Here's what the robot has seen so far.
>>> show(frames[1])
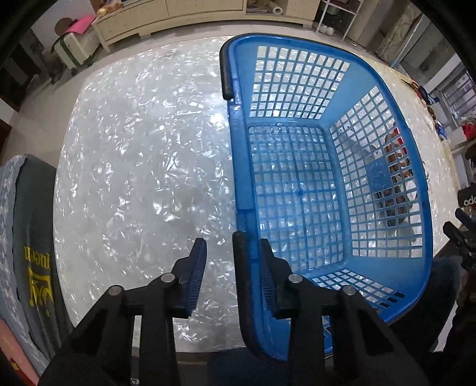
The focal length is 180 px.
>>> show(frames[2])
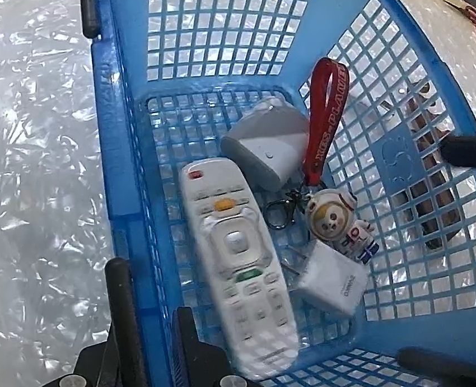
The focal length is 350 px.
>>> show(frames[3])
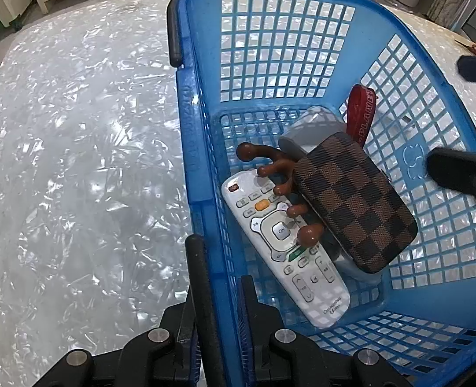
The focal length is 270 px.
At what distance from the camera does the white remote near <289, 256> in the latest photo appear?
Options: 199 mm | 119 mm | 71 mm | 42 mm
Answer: 199 mm
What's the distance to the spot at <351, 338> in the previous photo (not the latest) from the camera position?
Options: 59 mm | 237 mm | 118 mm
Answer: 237 mm
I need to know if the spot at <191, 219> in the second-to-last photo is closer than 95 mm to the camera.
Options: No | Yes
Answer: No
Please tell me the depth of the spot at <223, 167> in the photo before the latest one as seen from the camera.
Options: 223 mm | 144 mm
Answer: 223 mm
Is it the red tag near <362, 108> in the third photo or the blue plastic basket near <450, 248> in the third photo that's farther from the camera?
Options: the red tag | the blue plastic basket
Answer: the red tag
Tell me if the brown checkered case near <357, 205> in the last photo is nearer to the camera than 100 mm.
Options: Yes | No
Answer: No
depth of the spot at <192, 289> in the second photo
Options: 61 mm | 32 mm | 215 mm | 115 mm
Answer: 215 mm
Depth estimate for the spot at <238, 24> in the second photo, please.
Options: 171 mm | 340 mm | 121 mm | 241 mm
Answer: 241 mm
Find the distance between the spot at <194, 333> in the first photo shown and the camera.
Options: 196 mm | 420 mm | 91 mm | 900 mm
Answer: 196 mm
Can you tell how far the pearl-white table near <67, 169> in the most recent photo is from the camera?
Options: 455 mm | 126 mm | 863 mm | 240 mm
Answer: 240 mm
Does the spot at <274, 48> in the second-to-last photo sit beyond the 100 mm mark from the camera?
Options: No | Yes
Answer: Yes
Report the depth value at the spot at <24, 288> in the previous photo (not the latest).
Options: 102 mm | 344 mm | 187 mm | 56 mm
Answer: 187 mm
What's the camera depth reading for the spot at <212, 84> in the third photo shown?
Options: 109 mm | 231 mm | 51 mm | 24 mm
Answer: 231 mm
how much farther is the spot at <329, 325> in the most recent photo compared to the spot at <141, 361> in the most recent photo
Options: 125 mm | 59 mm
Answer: 125 mm
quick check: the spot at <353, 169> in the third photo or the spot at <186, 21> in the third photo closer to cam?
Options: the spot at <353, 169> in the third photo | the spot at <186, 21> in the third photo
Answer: the spot at <186, 21> in the third photo
